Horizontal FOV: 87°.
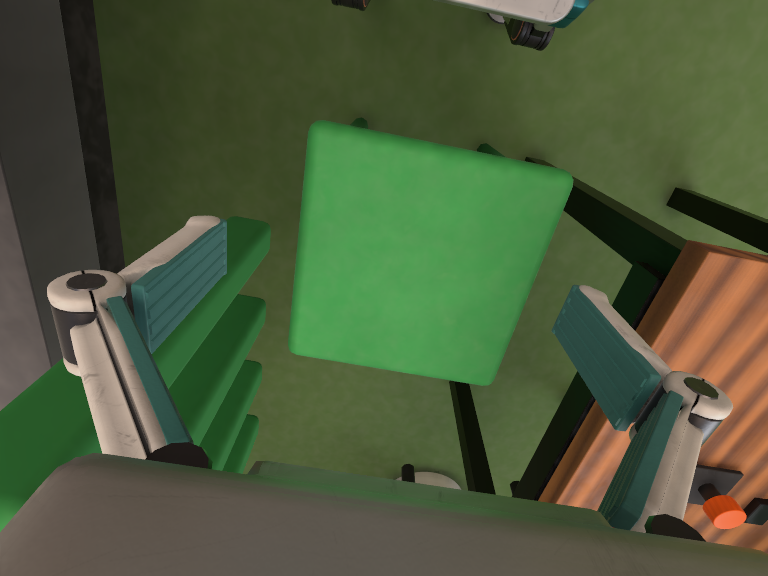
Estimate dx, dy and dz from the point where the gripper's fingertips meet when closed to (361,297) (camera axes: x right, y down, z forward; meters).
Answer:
(-0.052, 0.024, 0.649)

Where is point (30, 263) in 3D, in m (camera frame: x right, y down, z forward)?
(-0.415, -0.029, 0.474)

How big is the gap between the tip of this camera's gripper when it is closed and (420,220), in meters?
0.59

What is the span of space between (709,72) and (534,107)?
1.469 ft

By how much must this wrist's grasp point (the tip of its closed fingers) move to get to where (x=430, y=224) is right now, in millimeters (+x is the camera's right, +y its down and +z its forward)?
(80, -113, 574)

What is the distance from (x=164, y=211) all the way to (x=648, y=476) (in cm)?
142.5

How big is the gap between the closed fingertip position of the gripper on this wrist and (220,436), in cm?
35.4

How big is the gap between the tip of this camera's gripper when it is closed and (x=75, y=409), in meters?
0.17

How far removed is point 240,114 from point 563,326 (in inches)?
46.60

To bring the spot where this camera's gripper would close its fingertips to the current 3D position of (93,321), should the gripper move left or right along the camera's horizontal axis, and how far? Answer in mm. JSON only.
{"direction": "left", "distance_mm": 80}

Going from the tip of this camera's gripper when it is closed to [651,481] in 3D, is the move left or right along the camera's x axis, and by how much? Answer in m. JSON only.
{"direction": "right", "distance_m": 0.050}

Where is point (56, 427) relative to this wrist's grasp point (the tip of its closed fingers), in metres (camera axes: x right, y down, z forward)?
(-0.155, 0.068, 0.011)

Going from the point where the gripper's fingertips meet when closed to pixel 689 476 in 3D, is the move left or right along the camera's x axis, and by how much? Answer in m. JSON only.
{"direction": "right", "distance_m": 0.067}

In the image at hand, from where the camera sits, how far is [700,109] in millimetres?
1097

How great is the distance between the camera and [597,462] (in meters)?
0.62

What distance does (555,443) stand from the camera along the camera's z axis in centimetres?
70.7

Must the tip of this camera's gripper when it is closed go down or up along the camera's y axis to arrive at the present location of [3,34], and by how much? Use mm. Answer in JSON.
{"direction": "up", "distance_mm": 242}

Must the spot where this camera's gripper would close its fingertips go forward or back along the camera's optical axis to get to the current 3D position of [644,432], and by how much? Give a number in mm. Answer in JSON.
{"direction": "back", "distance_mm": 67}

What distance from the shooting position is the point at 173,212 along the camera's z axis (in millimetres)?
1268

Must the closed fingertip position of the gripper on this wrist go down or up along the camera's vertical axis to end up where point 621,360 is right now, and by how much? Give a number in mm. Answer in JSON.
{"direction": "down", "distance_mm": 28}
